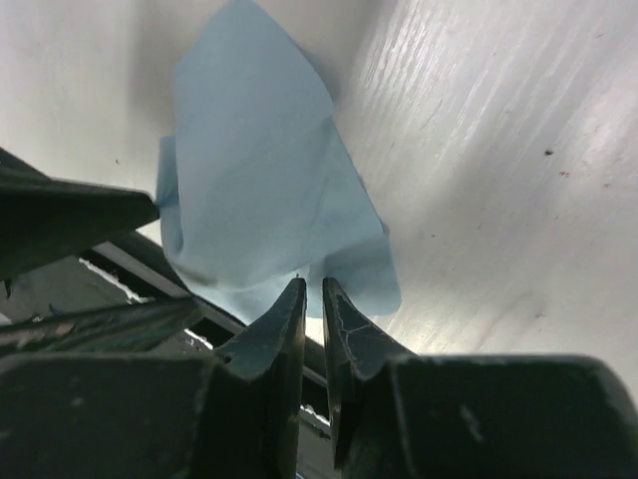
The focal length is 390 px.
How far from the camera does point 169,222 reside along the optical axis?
14.7 centimetres

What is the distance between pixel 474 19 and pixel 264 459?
0.11 meters

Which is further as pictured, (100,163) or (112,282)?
(112,282)

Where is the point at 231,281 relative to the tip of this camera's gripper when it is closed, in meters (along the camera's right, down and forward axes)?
(-0.033, -0.001, 0.004)

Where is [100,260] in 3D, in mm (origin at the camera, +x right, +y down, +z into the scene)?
(-124, 11, 219)

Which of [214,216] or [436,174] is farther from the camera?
[214,216]

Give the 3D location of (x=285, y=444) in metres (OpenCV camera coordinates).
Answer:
(-0.007, 0.041, 0.077)

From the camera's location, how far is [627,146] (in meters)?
0.09

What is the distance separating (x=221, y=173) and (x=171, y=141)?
0.03m

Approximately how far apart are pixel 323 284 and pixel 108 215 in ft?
0.26

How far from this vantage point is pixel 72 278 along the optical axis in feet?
0.78

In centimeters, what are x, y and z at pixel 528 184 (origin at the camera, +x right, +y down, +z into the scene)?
(5.7, -1.5, 10.5)

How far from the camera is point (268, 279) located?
0.499ft

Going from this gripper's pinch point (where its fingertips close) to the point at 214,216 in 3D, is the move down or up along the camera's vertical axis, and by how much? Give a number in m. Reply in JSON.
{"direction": "up", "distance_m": 0.026}

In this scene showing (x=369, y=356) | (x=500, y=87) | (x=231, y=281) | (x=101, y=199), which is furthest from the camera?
(x=231, y=281)

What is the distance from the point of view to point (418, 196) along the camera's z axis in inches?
4.73

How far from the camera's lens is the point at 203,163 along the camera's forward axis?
0.448 feet

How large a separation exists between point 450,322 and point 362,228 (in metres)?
0.04

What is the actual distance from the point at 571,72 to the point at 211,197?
113 mm

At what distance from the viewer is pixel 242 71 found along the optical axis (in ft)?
0.40

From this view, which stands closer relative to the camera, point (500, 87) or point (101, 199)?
point (500, 87)

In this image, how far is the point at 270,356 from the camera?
0.252 feet

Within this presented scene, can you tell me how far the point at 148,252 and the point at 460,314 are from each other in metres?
0.15

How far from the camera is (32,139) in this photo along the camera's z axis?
19.4cm

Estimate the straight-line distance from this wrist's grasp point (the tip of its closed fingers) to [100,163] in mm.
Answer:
117

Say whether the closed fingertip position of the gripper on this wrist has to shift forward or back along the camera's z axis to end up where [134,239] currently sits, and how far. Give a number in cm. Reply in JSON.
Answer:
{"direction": "forward", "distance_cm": 5.1}

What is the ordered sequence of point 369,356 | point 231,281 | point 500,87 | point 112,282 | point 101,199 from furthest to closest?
point 112,282 > point 231,281 > point 101,199 > point 500,87 > point 369,356
